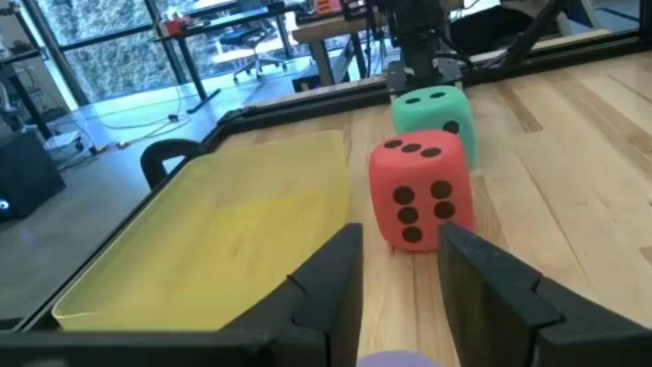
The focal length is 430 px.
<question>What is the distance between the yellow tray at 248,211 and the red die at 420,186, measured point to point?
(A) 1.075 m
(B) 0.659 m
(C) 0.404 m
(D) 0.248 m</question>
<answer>D</answer>
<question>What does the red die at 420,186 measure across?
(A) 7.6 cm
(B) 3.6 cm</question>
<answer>A</answer>
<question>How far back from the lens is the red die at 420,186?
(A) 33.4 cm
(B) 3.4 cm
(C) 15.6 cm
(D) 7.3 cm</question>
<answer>A</answer>
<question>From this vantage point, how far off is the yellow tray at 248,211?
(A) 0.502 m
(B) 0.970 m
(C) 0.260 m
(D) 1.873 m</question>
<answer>A</answer>
